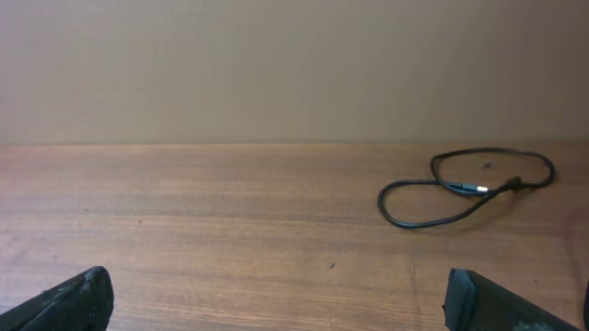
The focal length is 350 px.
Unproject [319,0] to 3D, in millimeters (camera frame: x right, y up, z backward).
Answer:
(39, 252, -529)

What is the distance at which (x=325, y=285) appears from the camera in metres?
0.341

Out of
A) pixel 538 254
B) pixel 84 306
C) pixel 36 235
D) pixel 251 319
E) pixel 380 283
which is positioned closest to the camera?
pixel 84 306

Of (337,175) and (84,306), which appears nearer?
(84,306)

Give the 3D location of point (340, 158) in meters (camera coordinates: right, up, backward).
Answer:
(0.074, 0.012, -0.574)

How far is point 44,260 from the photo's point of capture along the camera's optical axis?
395 millimetres

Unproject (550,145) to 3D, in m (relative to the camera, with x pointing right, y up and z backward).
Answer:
(0.410, 0.032, -0.569)

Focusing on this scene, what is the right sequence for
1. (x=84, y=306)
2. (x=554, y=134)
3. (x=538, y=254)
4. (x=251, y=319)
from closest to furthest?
(x=84, y=306) → (x=251, y=319) → (x=538, y=254) → (x=554, y=134)

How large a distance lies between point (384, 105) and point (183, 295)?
432mm

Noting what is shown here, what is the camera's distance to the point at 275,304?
325 millimetres

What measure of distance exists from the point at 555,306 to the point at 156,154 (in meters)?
0.596

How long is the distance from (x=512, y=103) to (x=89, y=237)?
0.652 m

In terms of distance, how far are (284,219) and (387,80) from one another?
0.976ft

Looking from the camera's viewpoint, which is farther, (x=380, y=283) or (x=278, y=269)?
(x=278, y=269)

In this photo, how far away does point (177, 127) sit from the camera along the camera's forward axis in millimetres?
662

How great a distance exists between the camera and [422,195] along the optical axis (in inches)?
18.41

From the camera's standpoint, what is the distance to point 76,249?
1.336 ft

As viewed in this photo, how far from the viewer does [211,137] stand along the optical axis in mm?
664

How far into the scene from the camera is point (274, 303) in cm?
32.6

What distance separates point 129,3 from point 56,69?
8.04 inches

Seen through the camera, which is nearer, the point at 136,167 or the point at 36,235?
the point at 36,235

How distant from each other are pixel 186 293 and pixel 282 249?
10.9 cm

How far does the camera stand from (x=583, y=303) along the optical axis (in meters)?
0.308
